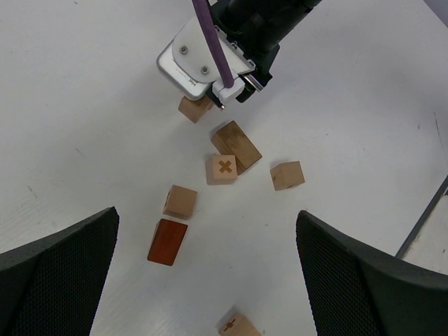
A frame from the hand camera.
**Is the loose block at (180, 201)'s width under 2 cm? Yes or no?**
No.

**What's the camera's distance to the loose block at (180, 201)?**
Roughly 34.2 cm.

